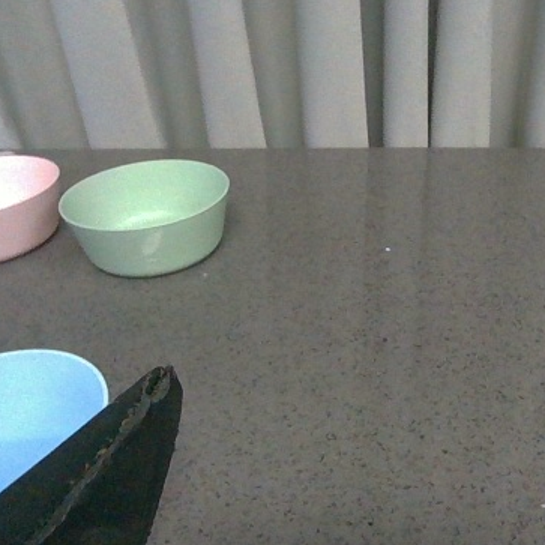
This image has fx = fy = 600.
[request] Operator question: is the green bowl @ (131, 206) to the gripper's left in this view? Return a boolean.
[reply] True
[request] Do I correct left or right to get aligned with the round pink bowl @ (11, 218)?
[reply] Left.
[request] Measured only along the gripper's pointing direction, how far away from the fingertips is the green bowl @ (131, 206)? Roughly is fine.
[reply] 14 inches.
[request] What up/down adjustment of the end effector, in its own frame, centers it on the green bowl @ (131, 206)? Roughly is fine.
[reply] Down 6 inches.
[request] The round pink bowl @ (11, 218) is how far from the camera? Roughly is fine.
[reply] 16 inches.
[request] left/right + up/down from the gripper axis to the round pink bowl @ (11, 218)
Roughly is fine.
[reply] Left 10 inches / down 5 inches.
